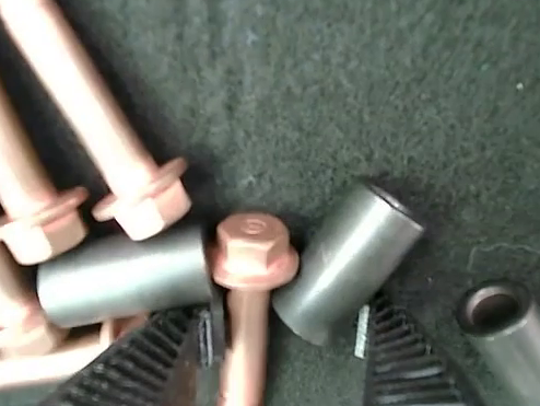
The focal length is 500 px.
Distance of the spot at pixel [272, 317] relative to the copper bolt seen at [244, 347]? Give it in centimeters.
1.9 cm
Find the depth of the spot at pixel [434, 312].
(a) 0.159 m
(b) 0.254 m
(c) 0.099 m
a
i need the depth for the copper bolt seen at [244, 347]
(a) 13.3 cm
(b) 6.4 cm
a
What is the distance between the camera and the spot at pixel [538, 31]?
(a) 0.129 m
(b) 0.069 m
a
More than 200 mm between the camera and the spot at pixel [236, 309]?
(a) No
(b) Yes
a
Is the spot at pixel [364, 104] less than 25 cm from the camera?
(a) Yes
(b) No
a
